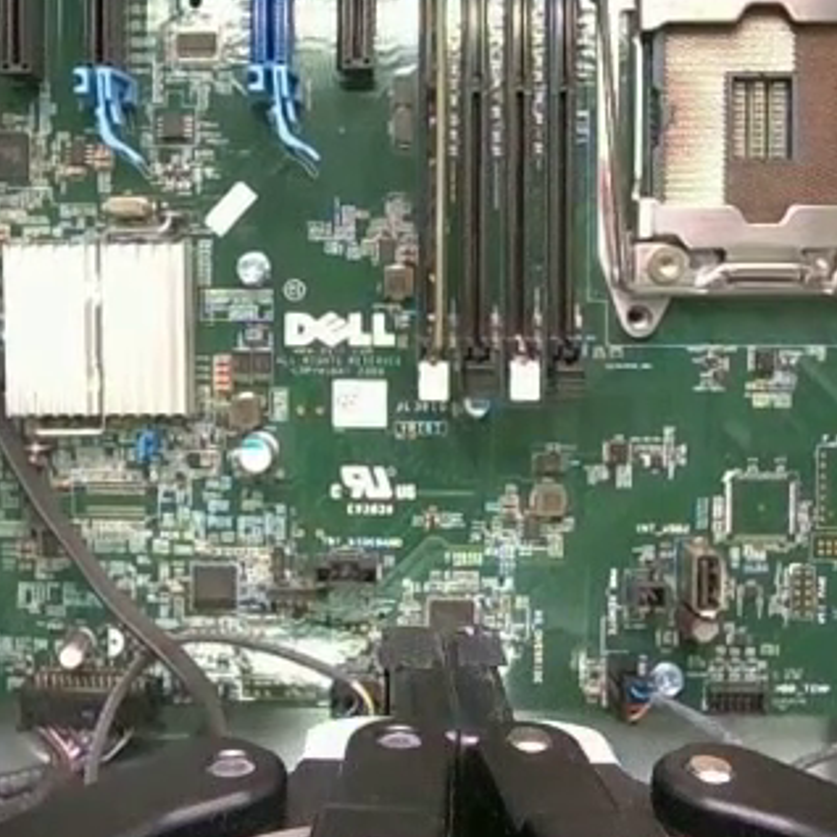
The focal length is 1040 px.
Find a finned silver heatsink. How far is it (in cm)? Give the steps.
Position in the image: (98, 330)
Edges: (3, 330), (190, 330)
Size in the image = 190 − 3 = 187 px
Real size ≈ 4.6 cm
Distance = focal length × real size ÷ size in the image = 1040 × 4.6 ÷ 187 = 25.6 cm
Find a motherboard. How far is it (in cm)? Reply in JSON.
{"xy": [525, 203], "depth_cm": 25.0}
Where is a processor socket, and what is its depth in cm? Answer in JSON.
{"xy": [759, 53], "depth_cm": 24.6}
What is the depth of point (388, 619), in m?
0.256
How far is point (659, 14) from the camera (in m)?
0.244
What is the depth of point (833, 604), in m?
0.251
